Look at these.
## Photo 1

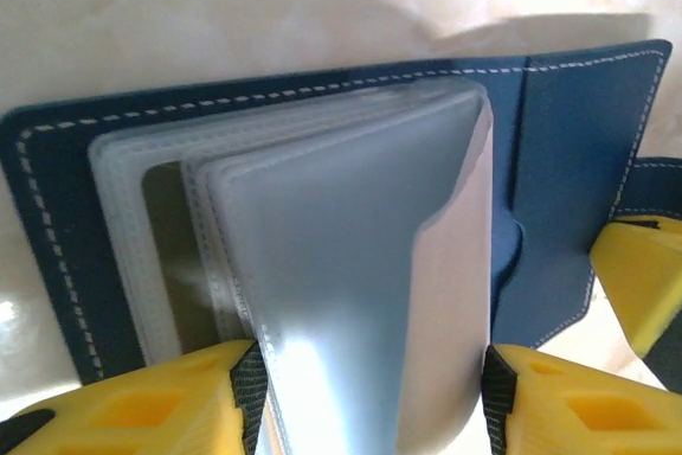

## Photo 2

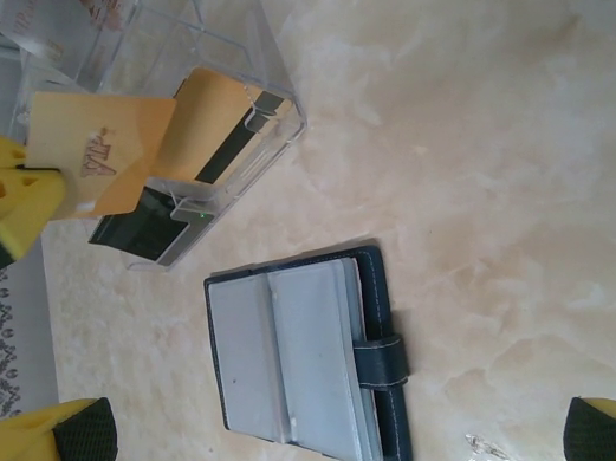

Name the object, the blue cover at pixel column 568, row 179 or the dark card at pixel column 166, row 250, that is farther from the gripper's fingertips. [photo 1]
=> the blue cover
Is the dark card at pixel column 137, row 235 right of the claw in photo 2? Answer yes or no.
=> no
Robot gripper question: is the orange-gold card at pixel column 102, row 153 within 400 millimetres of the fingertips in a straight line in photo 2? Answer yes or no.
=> yes
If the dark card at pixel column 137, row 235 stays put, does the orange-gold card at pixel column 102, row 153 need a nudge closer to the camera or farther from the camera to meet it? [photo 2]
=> farther
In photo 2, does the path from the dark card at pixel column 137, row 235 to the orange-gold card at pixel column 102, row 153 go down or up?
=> up
